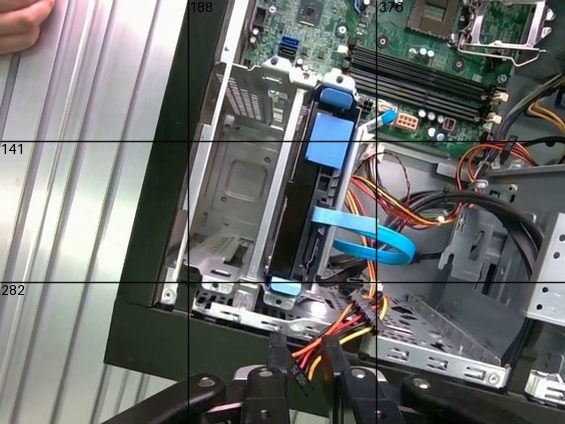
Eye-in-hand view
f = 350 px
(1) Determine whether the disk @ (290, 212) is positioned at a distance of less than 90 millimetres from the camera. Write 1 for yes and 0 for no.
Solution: 0
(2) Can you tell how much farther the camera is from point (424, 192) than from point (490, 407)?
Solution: ~210 millimetres
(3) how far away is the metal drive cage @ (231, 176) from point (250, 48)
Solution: ~120 millimetres
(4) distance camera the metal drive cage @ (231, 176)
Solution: ~343 millimetres
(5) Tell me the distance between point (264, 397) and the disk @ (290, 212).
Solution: ~114 millimetres
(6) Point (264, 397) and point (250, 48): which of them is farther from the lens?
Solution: Point (250, 48)
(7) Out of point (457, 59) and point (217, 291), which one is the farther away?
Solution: Point (457, 59)
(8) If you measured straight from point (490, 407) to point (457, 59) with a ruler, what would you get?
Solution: ~325 millimetres
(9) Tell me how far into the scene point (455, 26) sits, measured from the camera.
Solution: ~323 millimetres
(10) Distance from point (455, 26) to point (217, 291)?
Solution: ~323 millimetres
